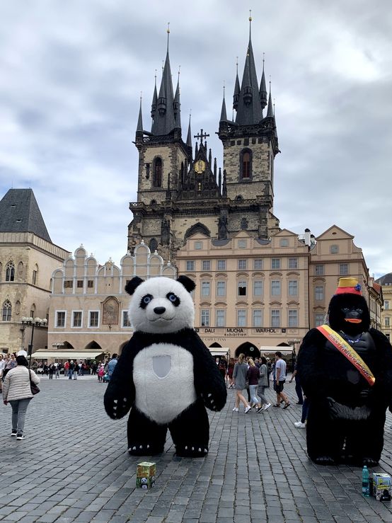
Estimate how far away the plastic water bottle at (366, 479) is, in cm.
471.5
